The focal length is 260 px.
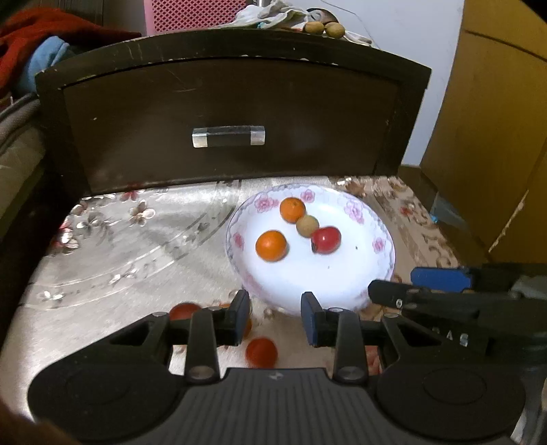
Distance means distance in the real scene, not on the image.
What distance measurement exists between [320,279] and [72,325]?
0.275m

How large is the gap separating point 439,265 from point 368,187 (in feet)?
0.525

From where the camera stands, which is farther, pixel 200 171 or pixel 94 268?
pixel 200 171

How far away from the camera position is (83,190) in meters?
0.308

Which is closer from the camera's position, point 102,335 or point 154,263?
point 102,335

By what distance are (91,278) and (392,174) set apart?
46.2cm

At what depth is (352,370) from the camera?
6.1cm

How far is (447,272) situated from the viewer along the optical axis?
0.160 metres

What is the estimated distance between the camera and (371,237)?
0.931 feet

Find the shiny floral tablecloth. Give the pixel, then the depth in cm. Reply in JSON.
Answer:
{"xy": [119, 247], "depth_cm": 27.2}

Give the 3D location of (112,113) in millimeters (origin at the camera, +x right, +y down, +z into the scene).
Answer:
(-204, -155, 243)

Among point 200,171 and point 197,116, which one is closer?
point 197,116

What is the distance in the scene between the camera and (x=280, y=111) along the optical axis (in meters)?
0.290

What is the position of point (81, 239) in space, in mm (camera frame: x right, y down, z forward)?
(-261, 3, 268)

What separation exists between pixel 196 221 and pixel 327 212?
16.6 cm

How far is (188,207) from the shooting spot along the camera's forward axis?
32.2cm

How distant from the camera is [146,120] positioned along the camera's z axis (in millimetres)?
264

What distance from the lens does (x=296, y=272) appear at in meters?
0.266
